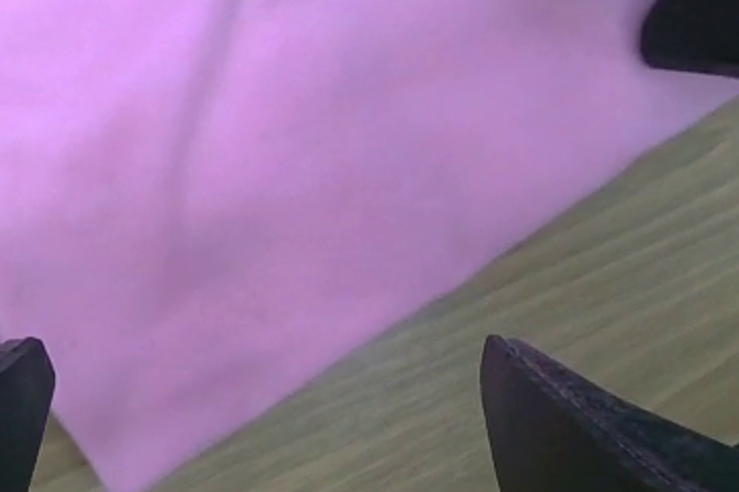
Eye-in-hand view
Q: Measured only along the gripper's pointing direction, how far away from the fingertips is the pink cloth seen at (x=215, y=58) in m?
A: Around 0.099 m
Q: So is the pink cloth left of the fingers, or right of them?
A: Left
